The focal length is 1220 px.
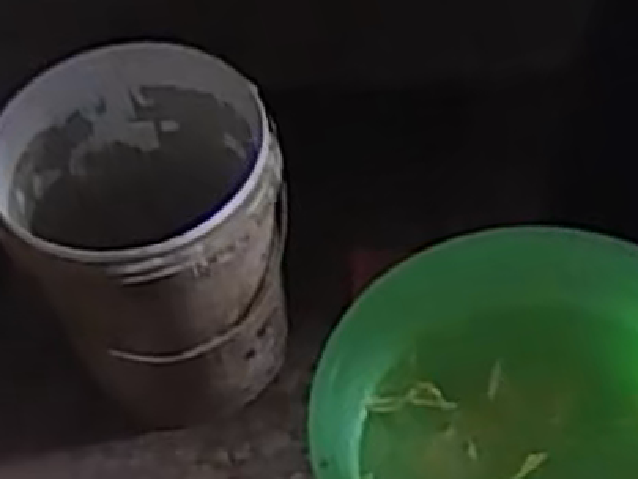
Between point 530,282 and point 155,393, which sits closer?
point 530,282

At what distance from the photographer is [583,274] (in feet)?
2.210

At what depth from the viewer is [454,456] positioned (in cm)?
65.7

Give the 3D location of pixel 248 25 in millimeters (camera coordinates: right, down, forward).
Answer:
(-87, -259, 1533)

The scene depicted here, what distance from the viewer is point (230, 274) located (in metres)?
1.283

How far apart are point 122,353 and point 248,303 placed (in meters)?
0.150

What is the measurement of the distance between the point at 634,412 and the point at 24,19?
3.658 feet

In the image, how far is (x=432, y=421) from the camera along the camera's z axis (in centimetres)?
66.8

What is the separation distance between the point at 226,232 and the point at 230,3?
389 mm

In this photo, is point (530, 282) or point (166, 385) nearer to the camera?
point (530, 282)

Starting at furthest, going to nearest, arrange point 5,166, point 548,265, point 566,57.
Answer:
1. point 566,57
2. point 5,166
3. point 548,265

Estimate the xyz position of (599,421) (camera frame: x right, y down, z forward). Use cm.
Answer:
(15.5, 10.0, 66.7)

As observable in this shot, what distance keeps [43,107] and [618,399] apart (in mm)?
881

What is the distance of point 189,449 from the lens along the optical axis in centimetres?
145.2

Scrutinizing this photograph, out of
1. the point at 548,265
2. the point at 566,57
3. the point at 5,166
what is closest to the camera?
the point at 548,265

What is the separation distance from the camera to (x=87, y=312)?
129.1 centimetres

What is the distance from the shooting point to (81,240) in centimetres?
125.9

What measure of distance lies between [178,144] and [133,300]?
10.88 inches

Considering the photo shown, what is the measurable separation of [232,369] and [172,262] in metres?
0.244

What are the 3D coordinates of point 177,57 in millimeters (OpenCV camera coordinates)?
(-154, -196, 1359)

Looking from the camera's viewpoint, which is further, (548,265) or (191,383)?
(191,383)

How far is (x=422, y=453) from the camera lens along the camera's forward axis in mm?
661

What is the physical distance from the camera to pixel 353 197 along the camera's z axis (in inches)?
67.81
